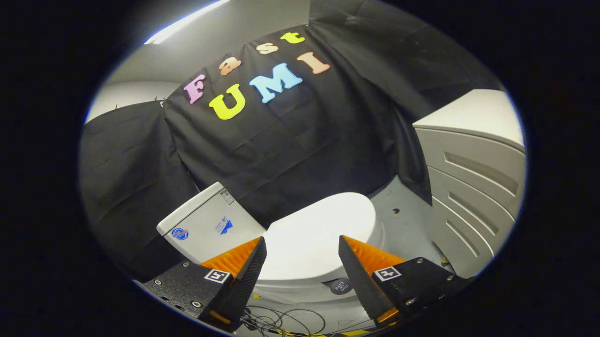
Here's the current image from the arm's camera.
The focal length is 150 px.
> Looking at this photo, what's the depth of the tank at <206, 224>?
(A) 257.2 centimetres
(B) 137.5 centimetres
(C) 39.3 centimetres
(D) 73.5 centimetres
C
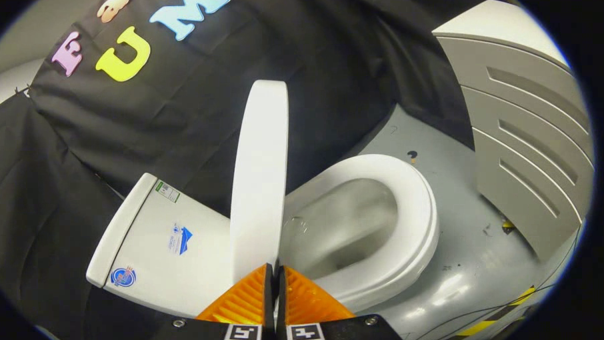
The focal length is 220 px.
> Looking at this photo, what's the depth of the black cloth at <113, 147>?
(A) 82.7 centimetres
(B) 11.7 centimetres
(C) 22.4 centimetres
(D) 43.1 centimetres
A
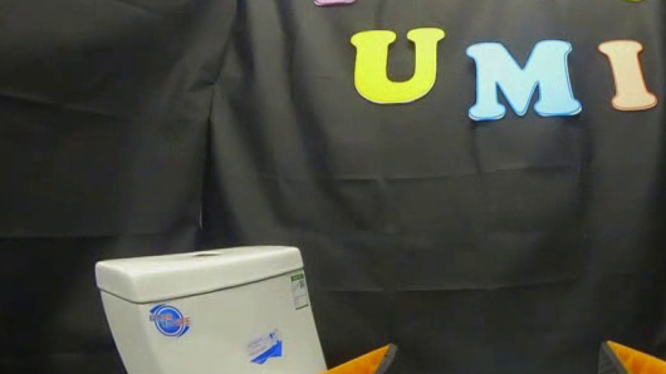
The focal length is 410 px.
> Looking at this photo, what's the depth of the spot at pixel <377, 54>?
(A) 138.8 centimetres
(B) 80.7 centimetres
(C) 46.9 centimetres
A
